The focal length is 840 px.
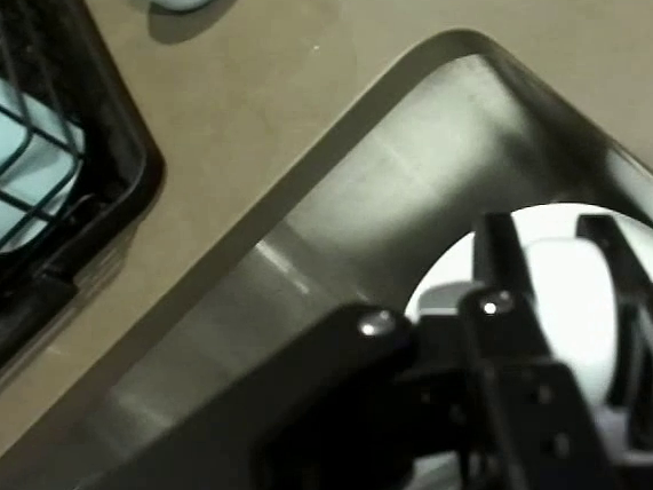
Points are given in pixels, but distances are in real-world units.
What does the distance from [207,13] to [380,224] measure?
168 millimetres

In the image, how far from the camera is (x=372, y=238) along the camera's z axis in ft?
1.52

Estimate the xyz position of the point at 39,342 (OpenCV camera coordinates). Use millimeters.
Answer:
(-149, 51, 459)

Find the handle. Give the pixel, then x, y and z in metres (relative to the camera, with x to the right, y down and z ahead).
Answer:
[575, 315], at (0.042, 0.012, 0.139)

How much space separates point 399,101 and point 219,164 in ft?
0.33

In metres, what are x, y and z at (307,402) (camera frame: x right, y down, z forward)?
(-0.002, 0.019, 0.105)

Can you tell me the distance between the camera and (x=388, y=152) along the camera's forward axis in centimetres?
42.5

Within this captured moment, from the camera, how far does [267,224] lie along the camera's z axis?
41.6cm

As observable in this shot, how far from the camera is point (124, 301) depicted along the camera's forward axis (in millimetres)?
433

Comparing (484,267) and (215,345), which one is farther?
(215,345)

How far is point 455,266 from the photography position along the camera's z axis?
0.43m

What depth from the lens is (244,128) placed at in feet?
1.43

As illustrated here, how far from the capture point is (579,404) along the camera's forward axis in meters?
0.10

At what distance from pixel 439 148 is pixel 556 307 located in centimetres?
30.6

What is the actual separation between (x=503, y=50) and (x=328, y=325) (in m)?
0.26

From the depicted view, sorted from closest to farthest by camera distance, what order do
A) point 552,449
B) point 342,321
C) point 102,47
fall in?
point 552,449, point 342,321, point 102,47

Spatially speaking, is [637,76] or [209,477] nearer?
[209,477]

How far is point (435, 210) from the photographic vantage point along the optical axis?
470 mm
